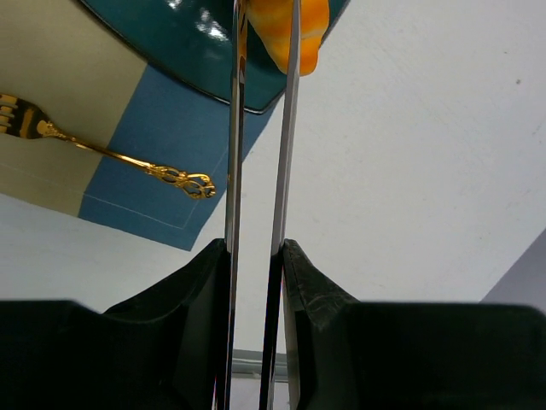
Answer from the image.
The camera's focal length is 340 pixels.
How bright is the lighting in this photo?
The lighting is rather dim, with the gripper's base almost black.
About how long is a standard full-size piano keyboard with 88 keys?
It is about 1.2 metres long, or roughly 4 feet.
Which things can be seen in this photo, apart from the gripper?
Teal plate, gold fork, blue and tan mat, orange item, white surface
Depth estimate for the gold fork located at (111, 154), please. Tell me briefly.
It's 26.1 centimeters away.
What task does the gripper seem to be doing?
Picking up or placing an orange item at a plate
